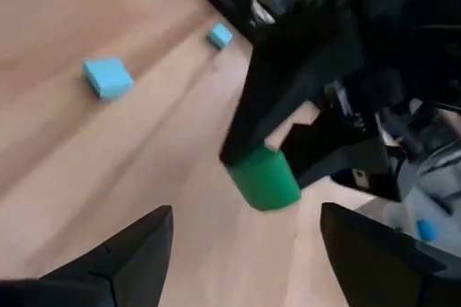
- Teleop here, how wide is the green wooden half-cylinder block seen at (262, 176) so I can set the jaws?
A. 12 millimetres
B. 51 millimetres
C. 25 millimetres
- C
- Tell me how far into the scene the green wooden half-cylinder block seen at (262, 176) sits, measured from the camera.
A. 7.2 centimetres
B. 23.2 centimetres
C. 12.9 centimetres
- C
